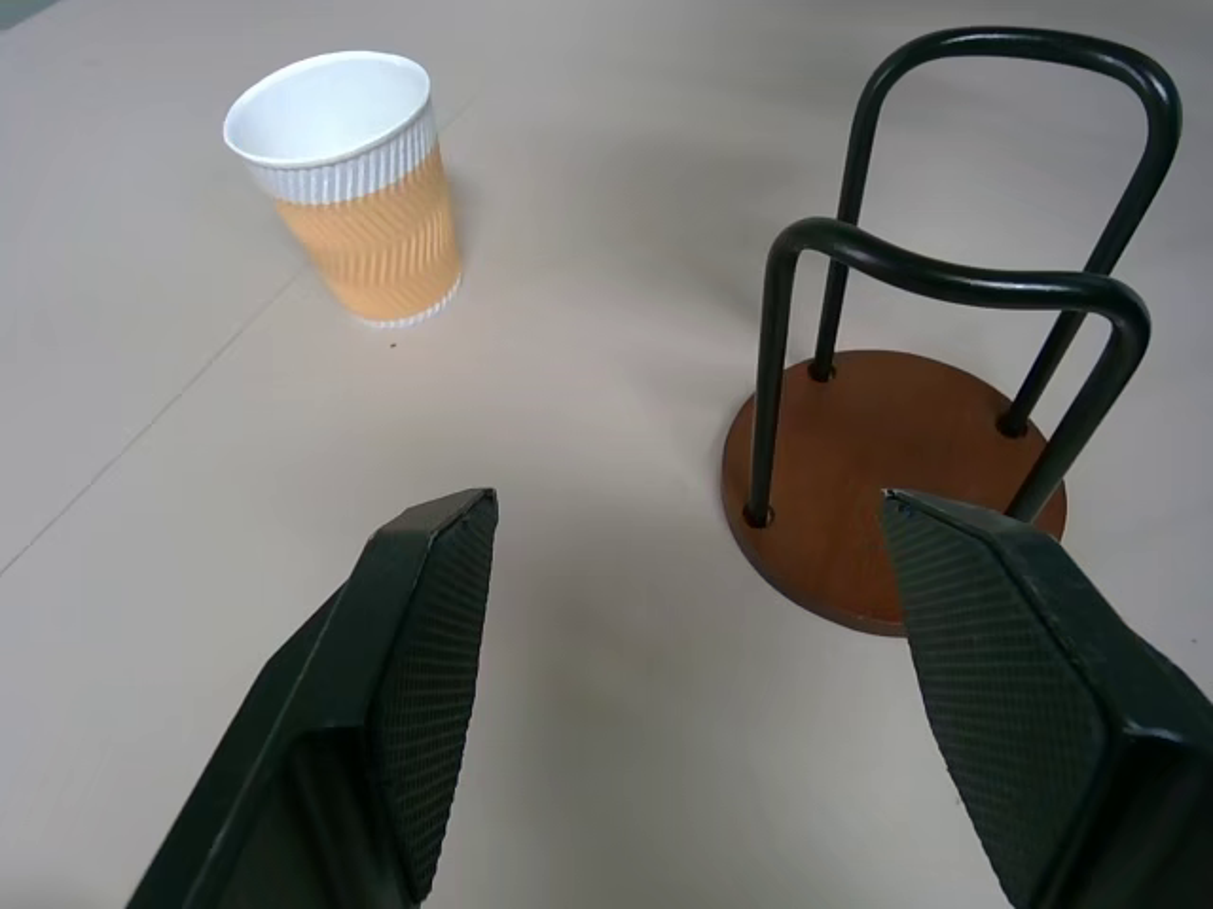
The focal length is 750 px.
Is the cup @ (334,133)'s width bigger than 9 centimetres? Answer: no
